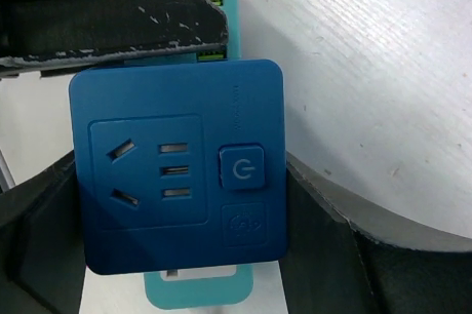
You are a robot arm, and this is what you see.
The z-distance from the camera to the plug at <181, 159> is 11 centimeters.
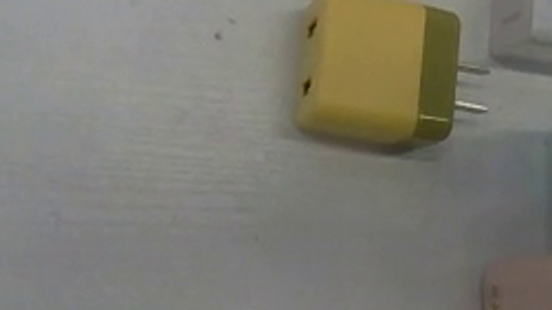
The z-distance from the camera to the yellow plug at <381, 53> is 25 centimeters.
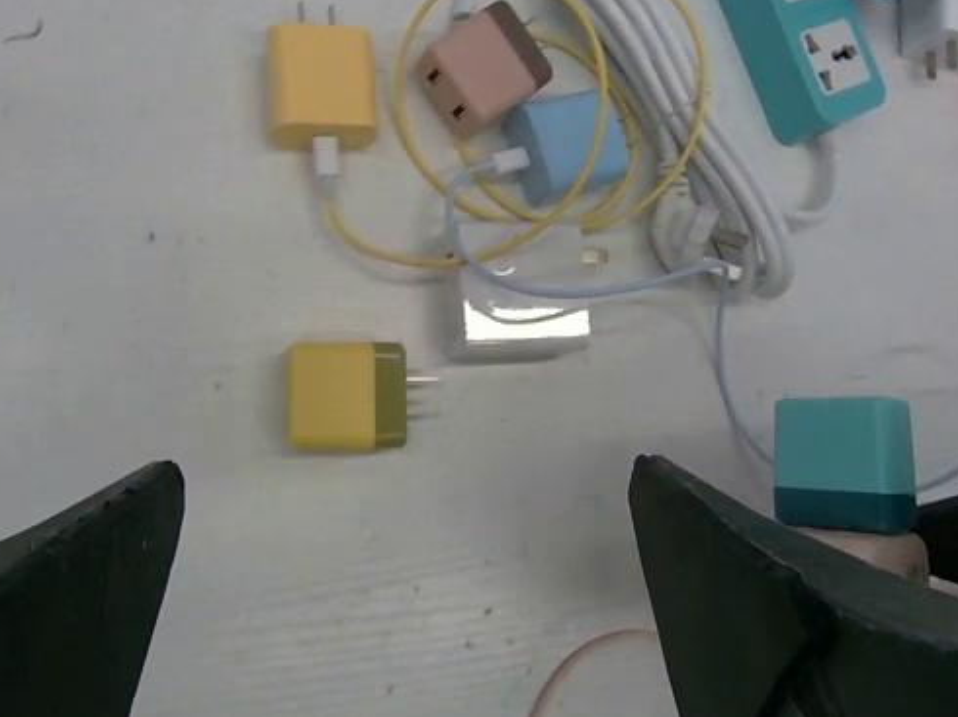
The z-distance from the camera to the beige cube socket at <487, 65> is 31 centimeters.
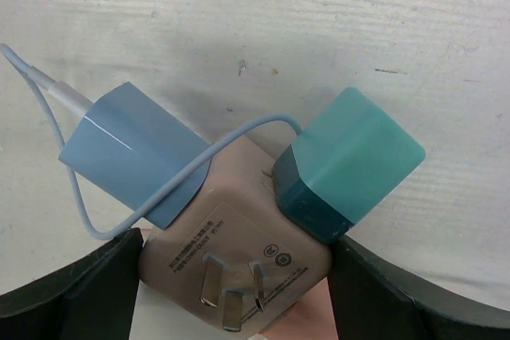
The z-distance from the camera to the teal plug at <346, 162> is 12 centimeters.
